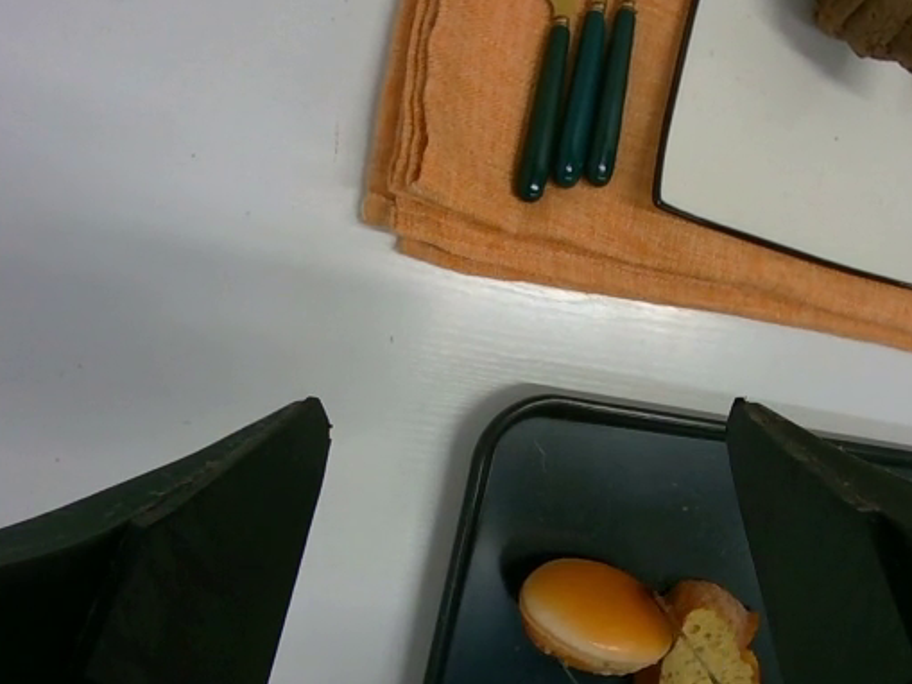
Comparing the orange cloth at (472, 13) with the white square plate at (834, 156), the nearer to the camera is the orange cloth.
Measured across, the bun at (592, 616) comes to 5.2 centimeters.
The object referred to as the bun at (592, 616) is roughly 8.3 centimeters long.
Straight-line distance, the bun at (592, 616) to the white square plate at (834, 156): 26.9 centimeters.
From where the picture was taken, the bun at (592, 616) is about 34.3 centimeters away.
